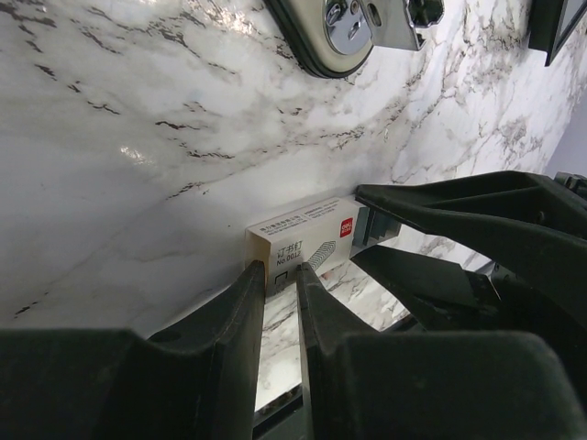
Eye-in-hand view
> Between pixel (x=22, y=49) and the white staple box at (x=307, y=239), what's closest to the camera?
Pixel (x=22, y=49)
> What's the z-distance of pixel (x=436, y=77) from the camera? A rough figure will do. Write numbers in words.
Eight inches
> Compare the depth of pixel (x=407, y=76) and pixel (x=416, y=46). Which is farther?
Pixel (x=407, y=76)
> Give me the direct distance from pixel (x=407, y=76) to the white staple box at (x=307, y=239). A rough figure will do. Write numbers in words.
Four inches
